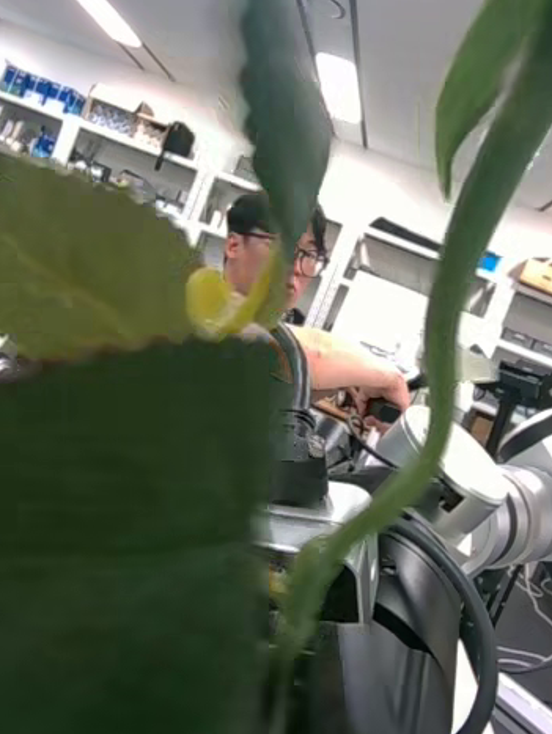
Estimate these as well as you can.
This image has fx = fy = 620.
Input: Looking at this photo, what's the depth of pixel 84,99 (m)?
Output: 6.191
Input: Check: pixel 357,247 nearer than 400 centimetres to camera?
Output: No
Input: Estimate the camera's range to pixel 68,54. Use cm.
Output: 624.8
